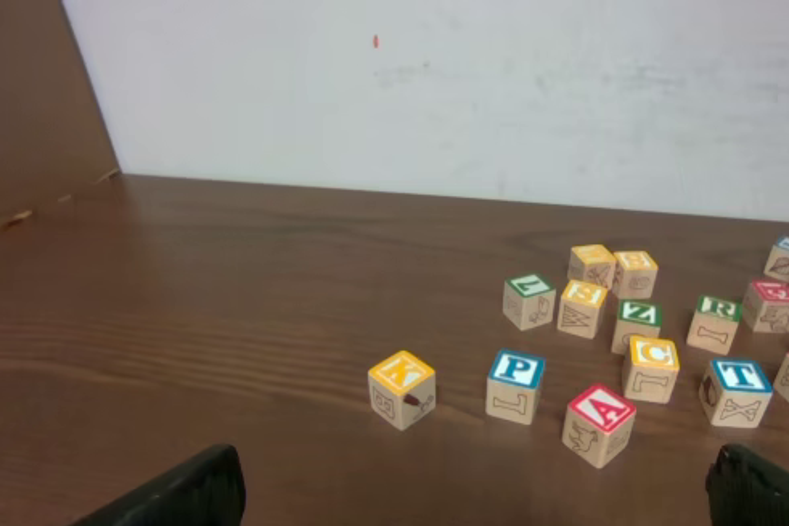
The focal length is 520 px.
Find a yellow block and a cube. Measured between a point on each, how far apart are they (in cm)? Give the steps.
Yellow block: at (402, 370), depth ≈ 31.7 cm
Cube: at (600, 412), depth ≈ 29.3 cm
Gap across the image ≈ 11.6 cm
Depth gap = 31.7 - 29.3 = 2.4 cm
Total distance = √(gap across the image² + depth gap²) = √(11.6² + 2.4²) = 11.8 cm
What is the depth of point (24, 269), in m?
0.465
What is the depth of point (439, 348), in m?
0.386
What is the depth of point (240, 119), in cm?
61.6
